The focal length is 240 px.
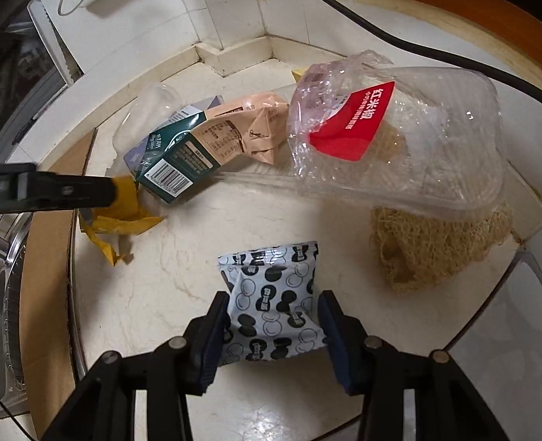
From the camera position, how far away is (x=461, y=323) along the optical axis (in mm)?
96

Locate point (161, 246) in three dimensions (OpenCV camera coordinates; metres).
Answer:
(-0.083, 0.019, 0.167)

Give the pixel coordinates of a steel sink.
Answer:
[1, 317]

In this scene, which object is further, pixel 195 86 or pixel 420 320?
pixel 195 86

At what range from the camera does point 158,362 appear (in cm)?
5.9

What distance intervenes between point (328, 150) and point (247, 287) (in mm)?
72

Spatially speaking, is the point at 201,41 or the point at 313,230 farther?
the point at 201,41

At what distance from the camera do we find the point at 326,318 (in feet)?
0.314

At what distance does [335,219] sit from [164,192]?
121 mm

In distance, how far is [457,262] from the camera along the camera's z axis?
0.267ft

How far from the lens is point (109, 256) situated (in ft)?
0.503

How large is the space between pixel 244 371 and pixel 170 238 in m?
0.109

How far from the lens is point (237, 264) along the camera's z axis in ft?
0.388

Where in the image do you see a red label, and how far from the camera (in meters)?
(357, 124), 0.101 meters

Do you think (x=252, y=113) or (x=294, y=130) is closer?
(x=294, y=130)

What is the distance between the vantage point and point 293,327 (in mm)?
95

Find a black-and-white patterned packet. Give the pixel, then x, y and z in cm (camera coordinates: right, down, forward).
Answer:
(273,301), at (0.1, 3.7, 10.6)

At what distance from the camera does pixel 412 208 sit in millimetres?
86

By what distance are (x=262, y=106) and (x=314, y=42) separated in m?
0.173

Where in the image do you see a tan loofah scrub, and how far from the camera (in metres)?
[428,247], 0.083 metres

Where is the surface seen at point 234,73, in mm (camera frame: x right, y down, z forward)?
(-54, -221, 305)
